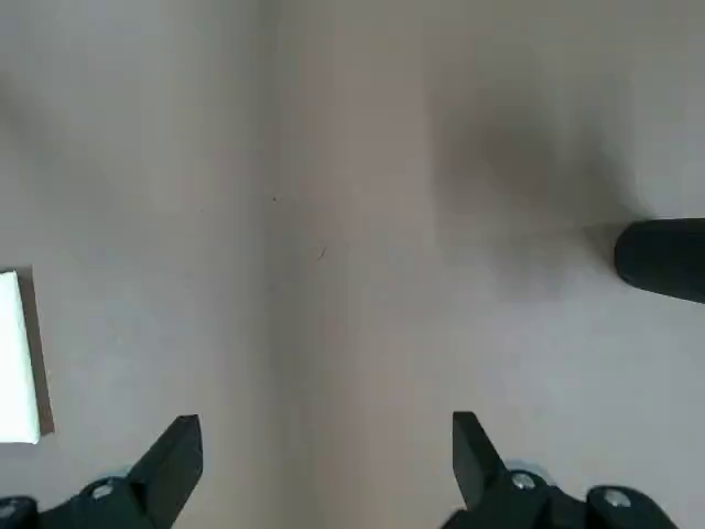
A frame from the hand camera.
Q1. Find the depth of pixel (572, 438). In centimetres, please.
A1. 60.6 cm

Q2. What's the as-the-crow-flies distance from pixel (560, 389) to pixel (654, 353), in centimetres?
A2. 14.0 cm

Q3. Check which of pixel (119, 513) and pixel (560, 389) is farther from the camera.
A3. pixel (560, 389)

